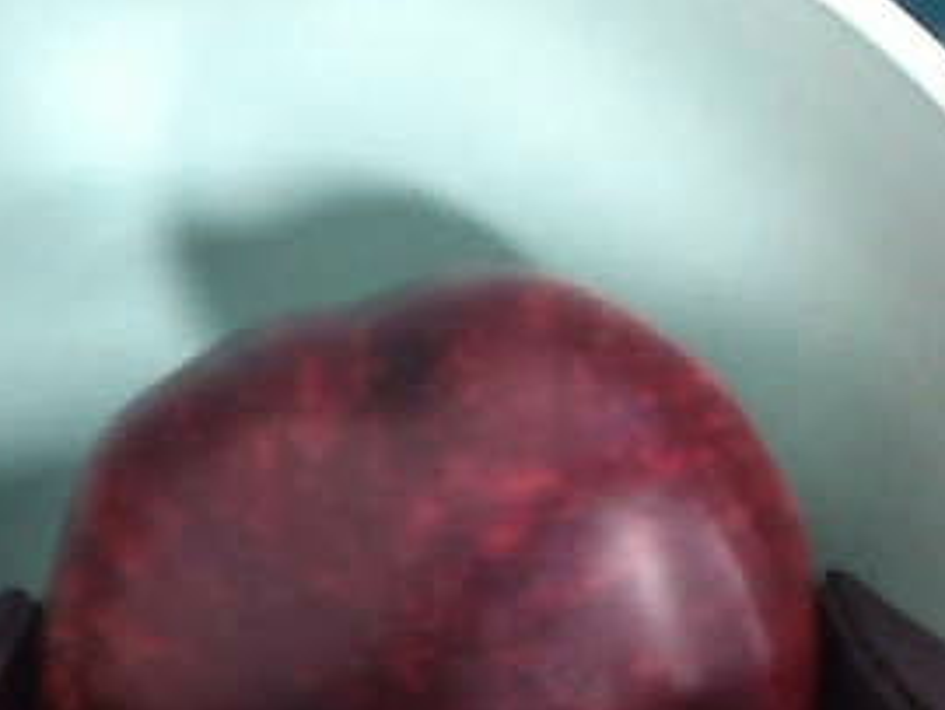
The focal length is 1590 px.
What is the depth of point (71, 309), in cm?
15.8
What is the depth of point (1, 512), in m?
0.159
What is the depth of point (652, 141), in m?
0.140
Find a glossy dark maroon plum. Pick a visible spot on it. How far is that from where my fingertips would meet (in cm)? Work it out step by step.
Where the fingertips would meet: at (445, 628), depth ~ 12.3 cm
Glossy dark maroon plum: at (432, 662), depth ~ 9.4 cm
Ahead = object depth - fingertip depth = 9.4 - 12.3 = -2.9 cm
Right of the fingertips ~ -0.1 cm
Down from the fingertips ~ -0.5 cm
Distance = sqrt(ahead**2 + right**2 + down**2) = sqrt((-2.9)**2 + (-0.1)**2 + (-0.5)**2) = 2.9 cm
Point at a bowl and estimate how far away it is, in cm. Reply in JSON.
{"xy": [152, 78], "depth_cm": 14.5}
